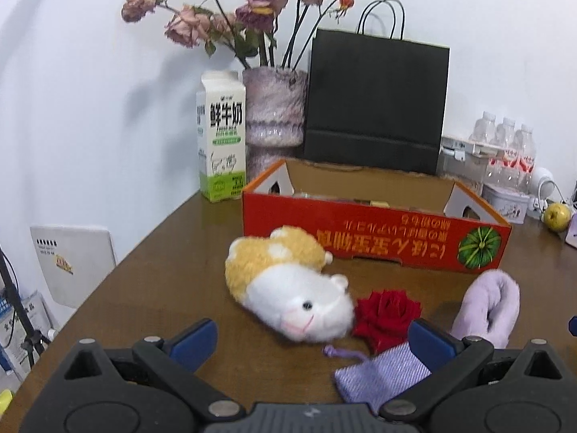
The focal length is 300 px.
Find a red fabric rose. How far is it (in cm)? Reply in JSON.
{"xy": [385, 315], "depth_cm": 22.1}
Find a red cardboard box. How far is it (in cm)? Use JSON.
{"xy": [411, 219], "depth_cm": 31.6}
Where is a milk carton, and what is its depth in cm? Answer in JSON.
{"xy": [221, 97], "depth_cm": 43.5}
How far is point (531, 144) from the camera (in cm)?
56.2
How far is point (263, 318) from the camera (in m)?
0.216
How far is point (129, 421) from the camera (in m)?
0.047
